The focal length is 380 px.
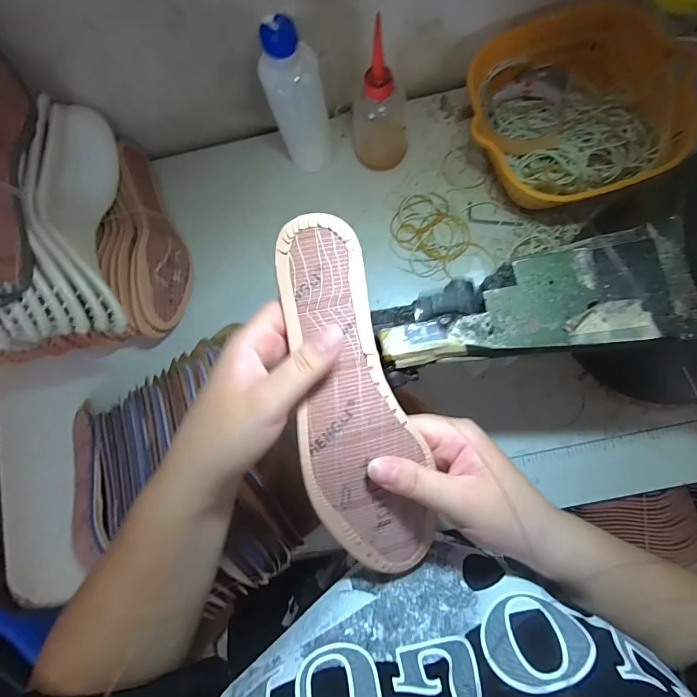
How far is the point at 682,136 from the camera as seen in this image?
37.5 cm

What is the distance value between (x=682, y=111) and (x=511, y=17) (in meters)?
0.202

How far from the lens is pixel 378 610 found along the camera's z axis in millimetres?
258

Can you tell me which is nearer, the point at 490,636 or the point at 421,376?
the point at 490,636

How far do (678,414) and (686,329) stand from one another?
0.712 feet

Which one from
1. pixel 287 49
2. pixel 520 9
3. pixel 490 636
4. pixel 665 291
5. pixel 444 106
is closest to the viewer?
pixel 490 636

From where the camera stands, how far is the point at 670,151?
1.262ft

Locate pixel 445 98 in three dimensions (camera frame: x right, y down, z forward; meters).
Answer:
(0.125, -0.319, 0.479)

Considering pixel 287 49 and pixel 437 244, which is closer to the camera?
pixel 287 49

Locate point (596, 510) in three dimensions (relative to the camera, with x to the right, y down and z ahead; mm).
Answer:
(529, 344, 796)

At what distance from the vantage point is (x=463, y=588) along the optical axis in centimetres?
26.0

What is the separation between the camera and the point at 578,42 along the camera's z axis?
40.9 cm

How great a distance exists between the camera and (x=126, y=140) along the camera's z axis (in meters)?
0.471

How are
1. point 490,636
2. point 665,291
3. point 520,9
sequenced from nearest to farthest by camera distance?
1. point 490,636
2. point 665,291
3. point 520,9

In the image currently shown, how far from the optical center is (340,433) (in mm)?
235

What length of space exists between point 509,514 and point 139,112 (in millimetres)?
531

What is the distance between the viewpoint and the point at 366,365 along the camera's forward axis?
0.790 ft

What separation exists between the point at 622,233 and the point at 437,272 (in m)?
0.206

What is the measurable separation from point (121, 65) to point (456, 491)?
487 mm

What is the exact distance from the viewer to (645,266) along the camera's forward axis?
0.840ft

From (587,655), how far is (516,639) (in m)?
0.034

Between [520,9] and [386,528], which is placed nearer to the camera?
[386,528]

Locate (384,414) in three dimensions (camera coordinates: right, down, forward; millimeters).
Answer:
(23, 41, 240)
